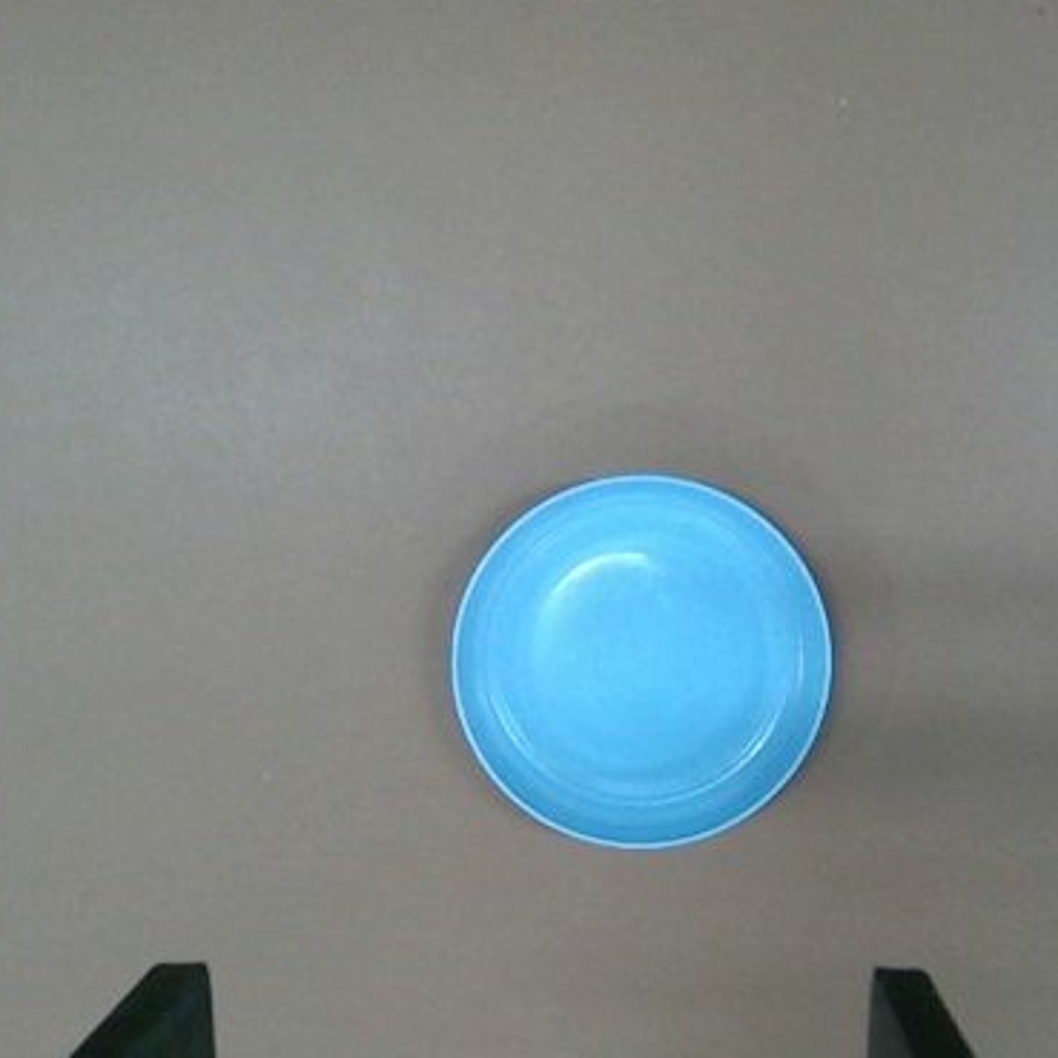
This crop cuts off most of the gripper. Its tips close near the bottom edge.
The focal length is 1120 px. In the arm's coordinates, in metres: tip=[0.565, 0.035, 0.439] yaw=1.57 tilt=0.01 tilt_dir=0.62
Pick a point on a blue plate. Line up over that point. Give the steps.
Blue plate: at (646, 658)
Spot straight below the gripper: (590, 649)
Gap right in the image ≈ 0.031 m
Gap up in the image ≈ -0.006 m
Image right, in the arm's axes = (cos(yaw), sin(yaw)) = (cos(1.57), sin(1.57)) = (0.001, 1.000)
Image up, in the arm's axes = (-sin(yaw), cos(yaw)) = (-1.000, 0.001)
Move = gap right × image right + gap up × image up = 0.031 × (0.001, 1.000) + (-0.006) × (-1.000, 0.001) = (0.006, 0.031) m
Target = tip + move = (0.565, 0.035) + (0.006, 0.031) = (0.571, 0.066) m
Distance to move = √(0.006² + 0.031²) = 0.032 m
Lined up before the move (within 0.02 m)? 0.032 ≥ 0.02, so no
